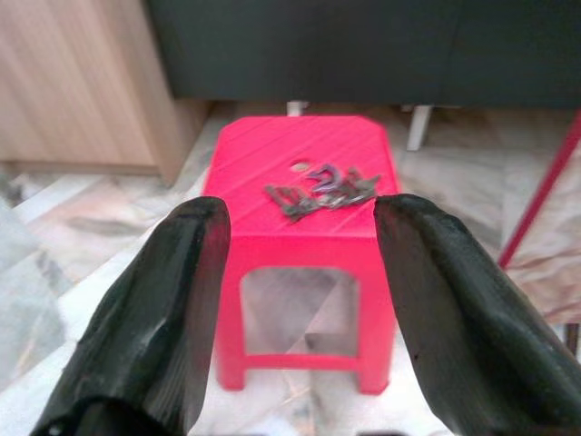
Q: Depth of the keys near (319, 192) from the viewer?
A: It's roughly 17.5 in from the lens.
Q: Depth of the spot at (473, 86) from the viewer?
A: It's roughly 37.7 in from the lens.
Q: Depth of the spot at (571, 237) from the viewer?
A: It's roughly 15.8 in from the lens.
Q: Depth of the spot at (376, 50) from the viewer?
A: It's roughly 36.1 in from the lens.
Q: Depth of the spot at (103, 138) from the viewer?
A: It's roughly 40.6 in from the lens.
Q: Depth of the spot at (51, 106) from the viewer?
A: It's roughly 38.2 in from the lens.
